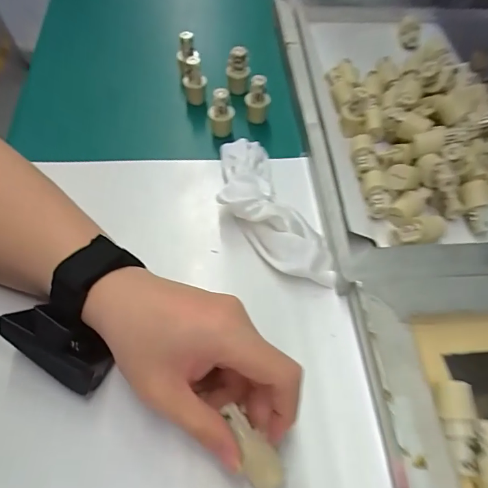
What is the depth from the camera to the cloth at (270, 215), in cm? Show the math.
Opposite edges: (235, 141), (332, 288)
Physical size parallel to the image plane ≈ 14.8 cm
Apparent size = √((332 - 235)² + (288 - 141)²) = 176 px
Focal length ≈ 390 px
Depth = focal length · physical size / apparent size = 390 · 14.8 / 176 = 32.8 cm
